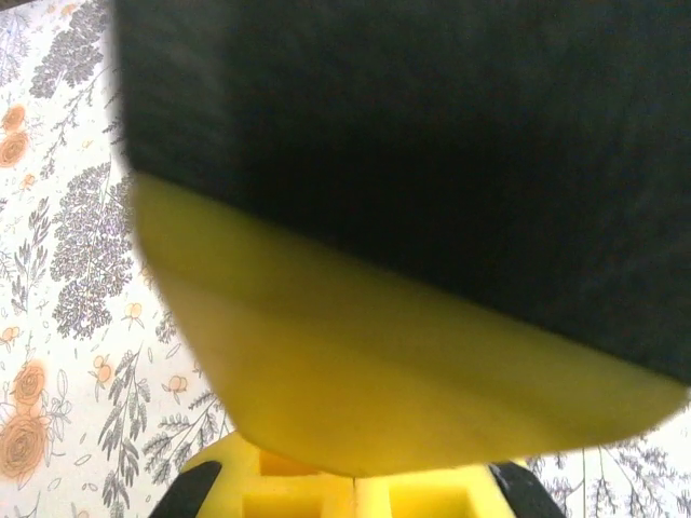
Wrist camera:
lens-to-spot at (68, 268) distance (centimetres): 33.7
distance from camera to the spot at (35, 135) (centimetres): 40.6
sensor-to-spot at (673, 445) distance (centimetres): 19.6
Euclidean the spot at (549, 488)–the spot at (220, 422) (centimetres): 18.6
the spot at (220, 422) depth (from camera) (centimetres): 26.0
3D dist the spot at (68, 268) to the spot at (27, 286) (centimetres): 4.1
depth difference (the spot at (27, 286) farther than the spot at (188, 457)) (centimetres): 8.5
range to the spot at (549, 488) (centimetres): 20.3
